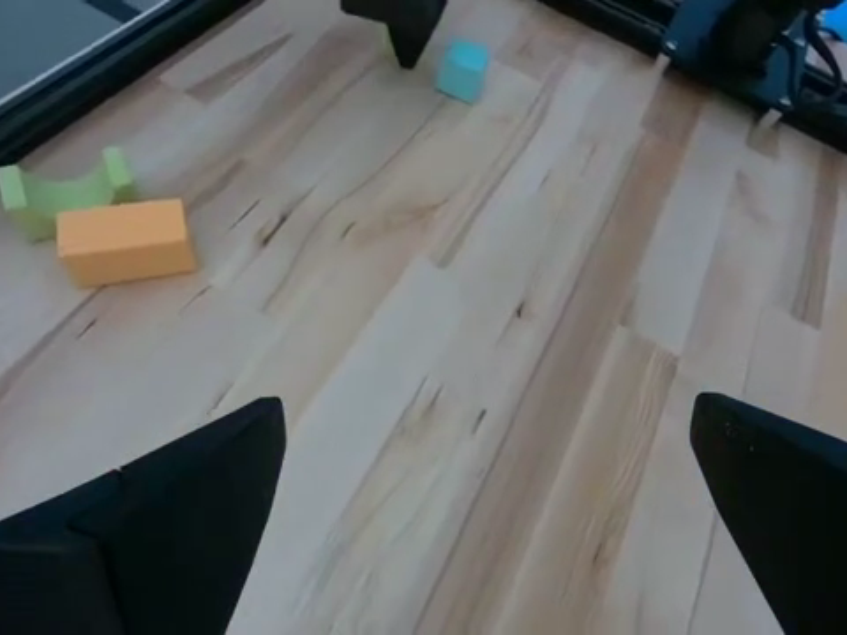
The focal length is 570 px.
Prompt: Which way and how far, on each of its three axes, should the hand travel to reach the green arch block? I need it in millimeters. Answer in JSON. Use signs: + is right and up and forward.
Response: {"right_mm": -230, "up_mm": 15, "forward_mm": 240}

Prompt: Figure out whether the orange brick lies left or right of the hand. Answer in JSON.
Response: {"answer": "left"}

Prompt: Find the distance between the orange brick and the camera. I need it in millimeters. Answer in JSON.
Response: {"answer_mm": 293}

